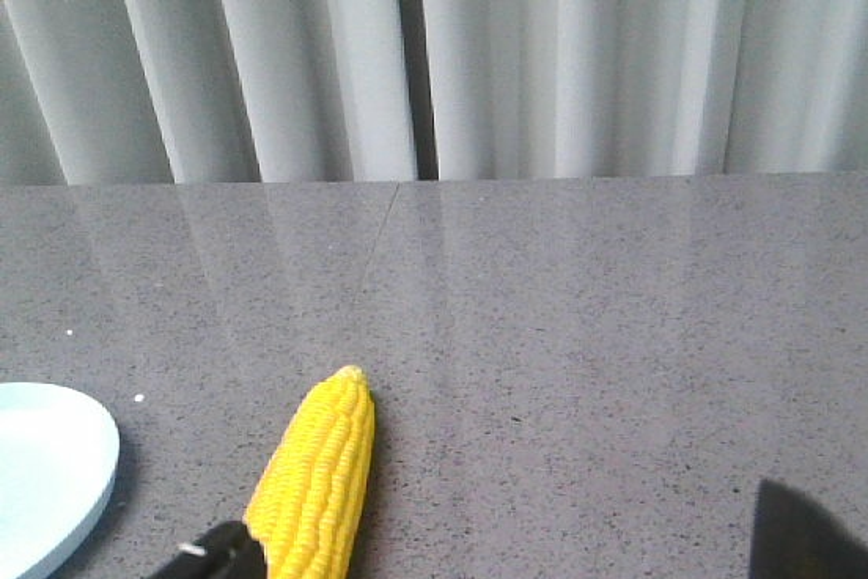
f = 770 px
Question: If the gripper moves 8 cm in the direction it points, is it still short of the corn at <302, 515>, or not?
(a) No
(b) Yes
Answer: b

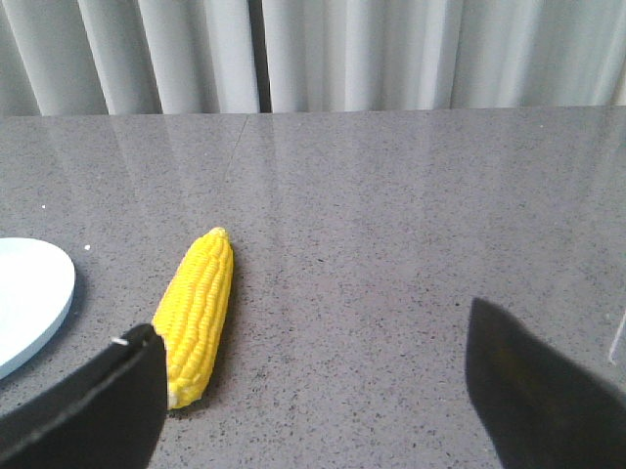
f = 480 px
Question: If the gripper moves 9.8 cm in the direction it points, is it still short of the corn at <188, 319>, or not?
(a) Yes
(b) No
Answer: a

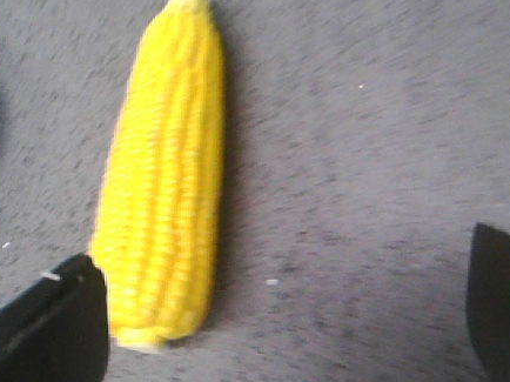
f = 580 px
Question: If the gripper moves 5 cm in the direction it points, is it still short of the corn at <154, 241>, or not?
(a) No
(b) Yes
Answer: b

